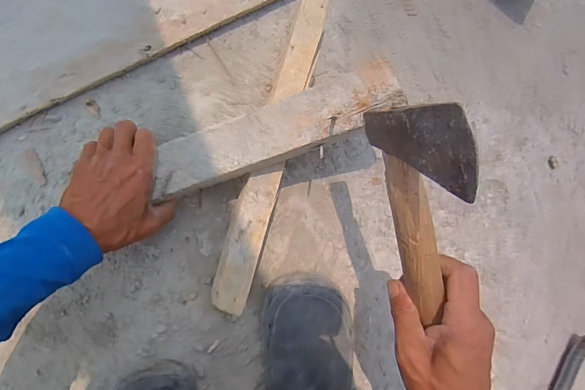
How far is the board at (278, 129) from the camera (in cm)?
36.2
